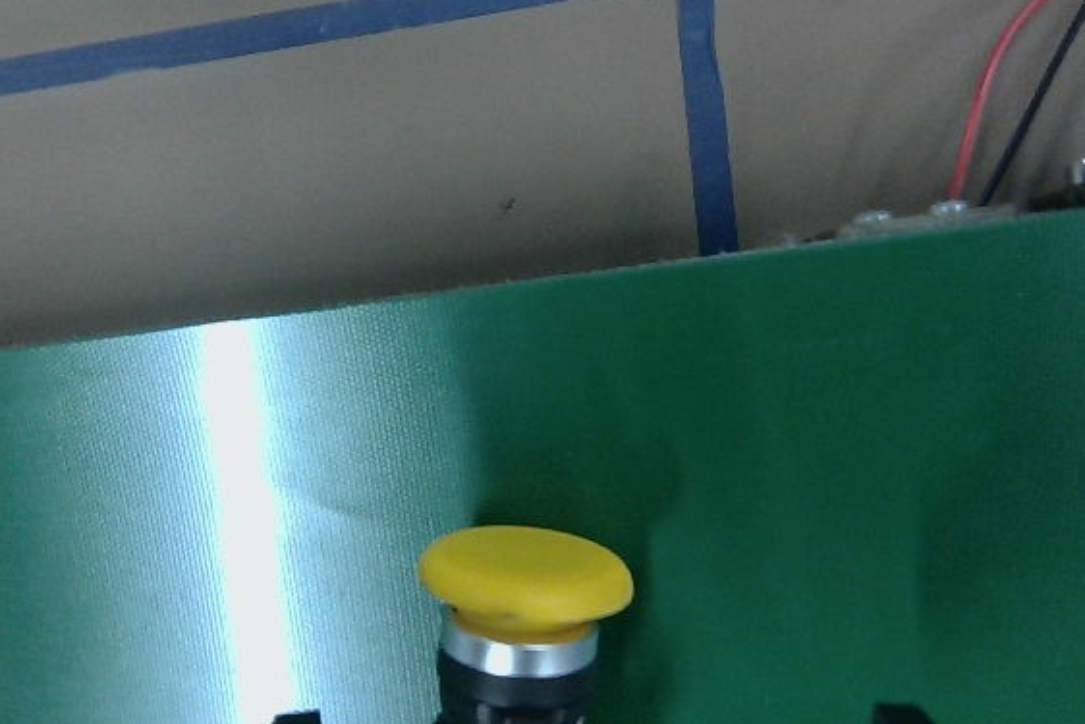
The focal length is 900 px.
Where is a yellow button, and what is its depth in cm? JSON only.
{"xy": [514, 584], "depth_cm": 16.3}
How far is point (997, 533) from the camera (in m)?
0.172
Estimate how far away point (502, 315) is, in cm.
17.8
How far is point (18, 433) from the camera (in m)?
0.192
